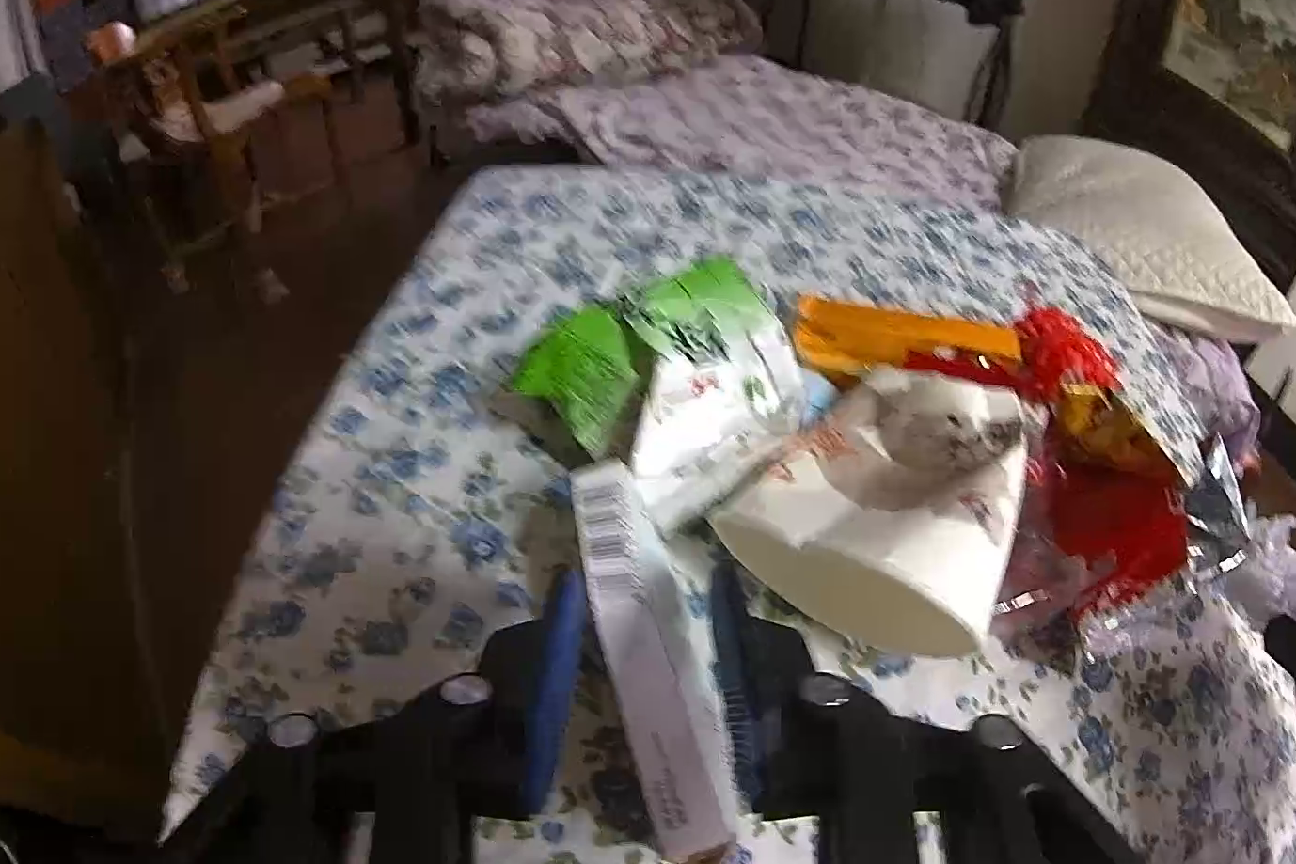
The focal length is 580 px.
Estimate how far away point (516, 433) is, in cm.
22.6
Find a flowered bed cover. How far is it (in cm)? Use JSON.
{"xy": [418, 527], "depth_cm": 19.7}
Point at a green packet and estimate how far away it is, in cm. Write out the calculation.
Position in the image: (586, 366)
Edge pixels: (554, 410), (736, 267)
Size in the image = √((736 − 554)² + (410 − 267)²) = 231 px
Physical size ≈ 7.8 cm
Depth = focal length × physical size ÷ size in the image = 580 × 7.8 ÷ 231 = 19.6 cm
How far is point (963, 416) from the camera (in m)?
0.152
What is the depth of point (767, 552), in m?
0.151
